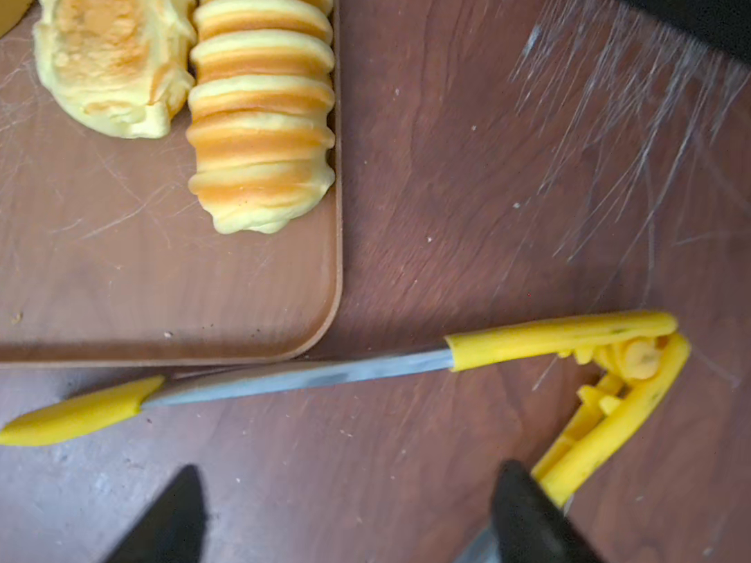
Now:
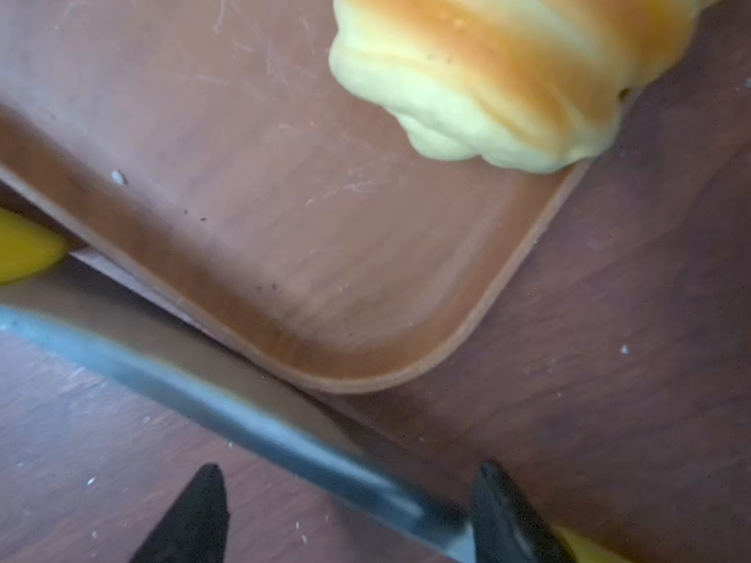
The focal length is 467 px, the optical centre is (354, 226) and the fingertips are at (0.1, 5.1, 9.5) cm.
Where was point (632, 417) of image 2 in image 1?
[457, 265]
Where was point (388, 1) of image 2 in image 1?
[216, 197]
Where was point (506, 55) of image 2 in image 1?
[263, 186]
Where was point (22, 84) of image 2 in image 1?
[109, 328]
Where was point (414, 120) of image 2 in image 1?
[255, 225]
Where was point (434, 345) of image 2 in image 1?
[336, 300]
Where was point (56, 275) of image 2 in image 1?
[166, 383]
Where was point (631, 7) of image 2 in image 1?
[293, 140]
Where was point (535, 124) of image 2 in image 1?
[296, 196]
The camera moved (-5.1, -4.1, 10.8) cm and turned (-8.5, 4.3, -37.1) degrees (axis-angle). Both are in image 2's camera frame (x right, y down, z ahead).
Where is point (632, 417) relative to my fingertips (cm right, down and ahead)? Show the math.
In image 1: (457, 265)
Lens distortion: small
Without the rotation = (457, 265) rotated by (8.5, -4.3, 37.1) degrees = (400, 242)
Parallax in x = 400 - 632 = -232 px
Pixels from centre = 400 - 354 = 46 px
Depth = (focal length × move right - pixels from centre × move ahead) / parallax = (467 × (-5.1) - 46 × 10.8) / (-232) = (-2381.7 - 496.8) / (-232) = -2878.5 / (-232) = 12.4 cm
Right of the camera ≈ 7.4 cm
Down from the camera ≈ 4.7 cm
From the fingertips = (right, down, depth) - fingertips = (7.4, 4.7, 12.4) - (0.1, 5.1, 9.5) = (7.3, -0.4, 2.9) cm
Is that point where the fingertips would close? no
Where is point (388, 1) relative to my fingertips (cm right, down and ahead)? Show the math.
In image 1: (216, 197)
Lens distortion: small
Without the rotation = (216, 197) rotated by (8.5, -4.3, 37.1) degrees = (245, 35)
Parallax in x = 245 - 388 = -143 px
Pixels from centre = 245 - 354 = -109 px
Depth = (focal length × move right - pixels from centre × move ahead) / parallax = (467 × (-5.1) - (-109) × 10.8) / (-143) = (-2381.7 - (-1177.2)) / (-143) = -1204.5 / (-143) = 8.4 cm
Right of the camera ≈ 0.6 cm
Down from the camera ≈ -3.8 cm
From the fingertips = (right, down, depth) - fingertips = (0.6, -3.8, 8.4) - (0.1, 5.1, 9.5) = (0.5, -8.9, -1.1) cm
Is that point where the fingertips would close? no
